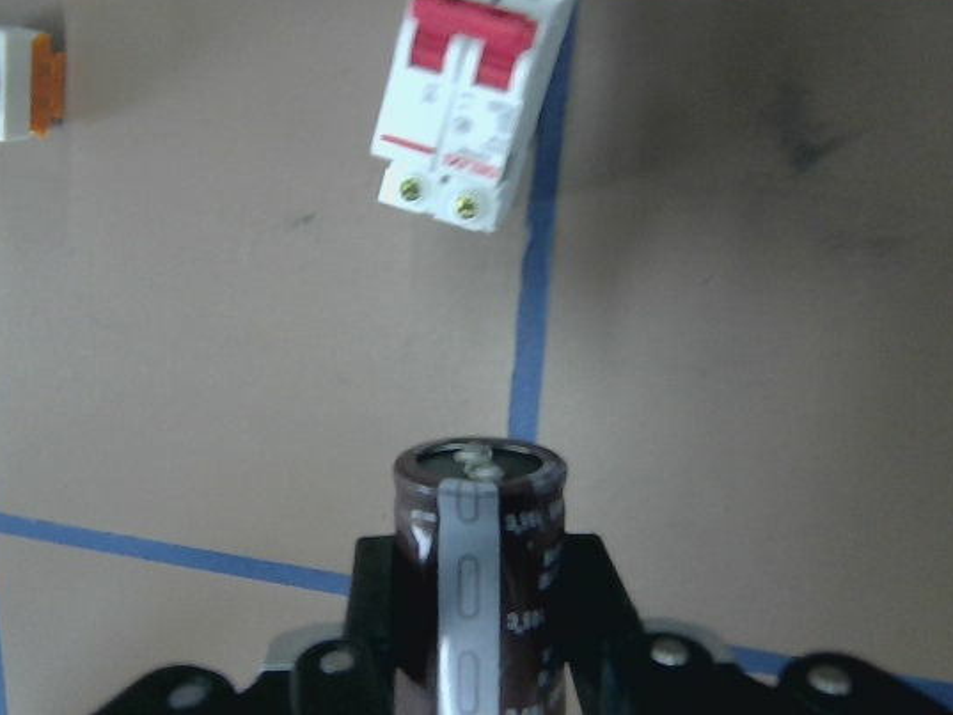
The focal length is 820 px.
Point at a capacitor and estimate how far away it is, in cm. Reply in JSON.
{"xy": [481, 511], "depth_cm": 13.0}
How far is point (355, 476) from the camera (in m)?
0.320
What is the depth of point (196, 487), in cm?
33.7
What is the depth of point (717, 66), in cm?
25.7
